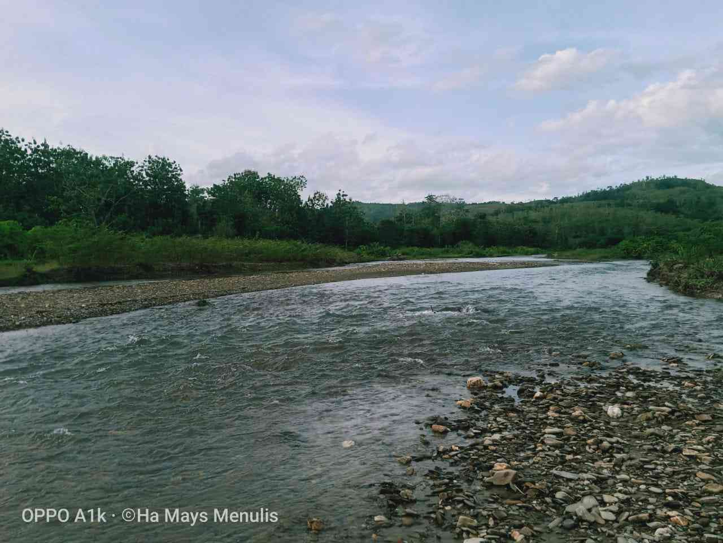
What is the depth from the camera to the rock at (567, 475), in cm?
543.8
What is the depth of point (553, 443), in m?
6.328
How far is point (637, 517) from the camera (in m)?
4.465
